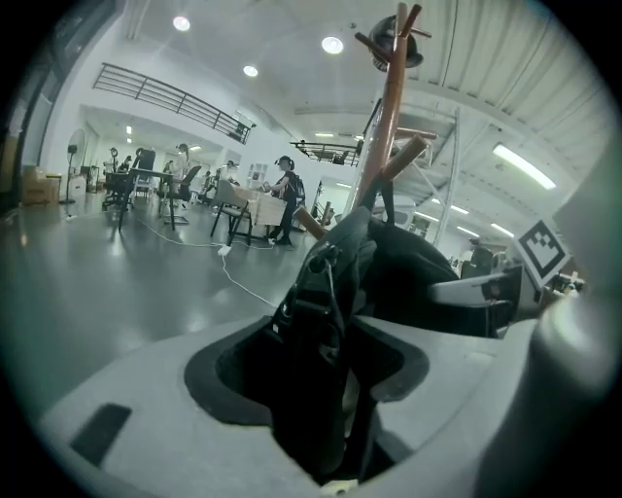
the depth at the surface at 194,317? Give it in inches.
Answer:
~26.8 in
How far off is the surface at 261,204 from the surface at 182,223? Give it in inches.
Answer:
~59.2 in
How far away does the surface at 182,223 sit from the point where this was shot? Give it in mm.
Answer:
~1947 mm
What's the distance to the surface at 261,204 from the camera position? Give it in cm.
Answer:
~182.0 cm
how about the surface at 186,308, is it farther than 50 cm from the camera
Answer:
yes
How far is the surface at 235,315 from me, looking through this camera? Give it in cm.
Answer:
~80.1 cm
